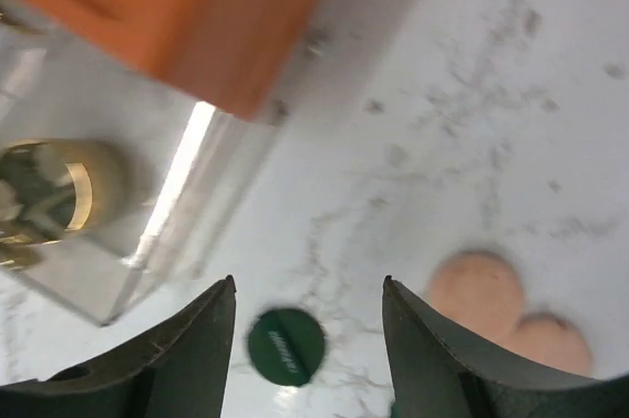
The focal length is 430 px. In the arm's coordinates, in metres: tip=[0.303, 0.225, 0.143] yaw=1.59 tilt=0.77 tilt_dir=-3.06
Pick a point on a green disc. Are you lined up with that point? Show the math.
Green disc: at (287, 340)
Spot straight below the gripper: (321, 243)
Gap right in the picture ≈ -0.022 m
Gap up in the picture ≈ -0.060 m
Picture right, in the arm's axes = (cos(yaw), sin(yaw)) = (cos(1.59), sin(1.59)) = (-0.019, 1.000)
Picture up, in the arm's axes = (-sin(yaw), cos(yaw)) = (-1.000, -0.019)
Move = gap right * picture right + gap up * picture up = -0.022 * (-0.019, 1.000) + (-0.060) * (-1.000, -0.019) = (0.060, -0.021) m
Goal = tip + move = (0.303, 0.225) + (0.060, -0.021) = (0.363, 0.204) m
Length of the move = sqrt(0.060^2 + (-0.021)^2) = 0.064 m
Lined up (within 0.02 m)? 0.064 >= 0.02, so no
